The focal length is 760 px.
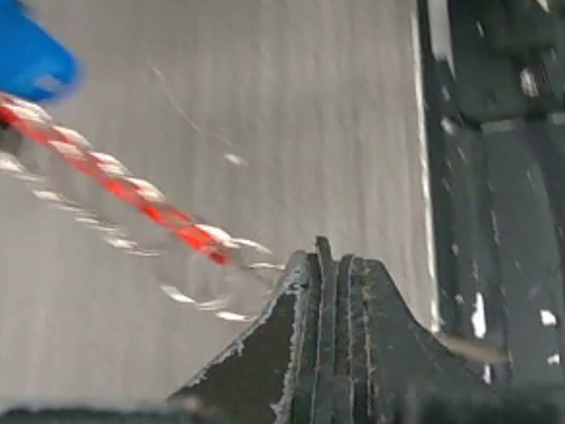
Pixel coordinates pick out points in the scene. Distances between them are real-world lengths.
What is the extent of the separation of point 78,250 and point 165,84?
99 millimetres

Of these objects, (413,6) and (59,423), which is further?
(413,6)

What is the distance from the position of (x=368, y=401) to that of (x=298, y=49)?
1.101 ft

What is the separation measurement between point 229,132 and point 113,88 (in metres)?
0.08

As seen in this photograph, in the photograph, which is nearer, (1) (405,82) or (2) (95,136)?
(1) (405,82)

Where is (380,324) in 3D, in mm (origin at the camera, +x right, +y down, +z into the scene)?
(13, 15, 103)

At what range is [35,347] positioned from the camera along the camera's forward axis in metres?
0.39

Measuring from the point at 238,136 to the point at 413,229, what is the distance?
0.345ft

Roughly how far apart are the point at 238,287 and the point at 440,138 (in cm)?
11.7

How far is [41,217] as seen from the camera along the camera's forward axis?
1.356ft

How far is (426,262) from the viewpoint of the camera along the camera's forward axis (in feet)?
1.10

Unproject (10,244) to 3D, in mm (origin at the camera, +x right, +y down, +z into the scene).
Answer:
(-142, 17, 414)

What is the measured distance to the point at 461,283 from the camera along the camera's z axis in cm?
32.5

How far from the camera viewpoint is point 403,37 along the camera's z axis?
378 millimetres

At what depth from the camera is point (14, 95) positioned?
199mm

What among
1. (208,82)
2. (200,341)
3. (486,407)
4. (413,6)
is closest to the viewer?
(486,407)

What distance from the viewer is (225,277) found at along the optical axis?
0.36 m

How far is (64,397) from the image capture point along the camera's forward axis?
1.218ft

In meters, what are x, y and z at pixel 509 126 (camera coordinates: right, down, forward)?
(0.105, -0.039, 0.341)

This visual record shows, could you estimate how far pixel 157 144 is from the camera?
405mm

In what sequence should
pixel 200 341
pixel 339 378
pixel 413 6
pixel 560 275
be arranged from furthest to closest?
pixel 413 6, pixel 200 341, pixel 560 275, pixel 339 378

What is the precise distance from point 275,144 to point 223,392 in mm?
303

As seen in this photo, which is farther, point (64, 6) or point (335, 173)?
point (64, 6)
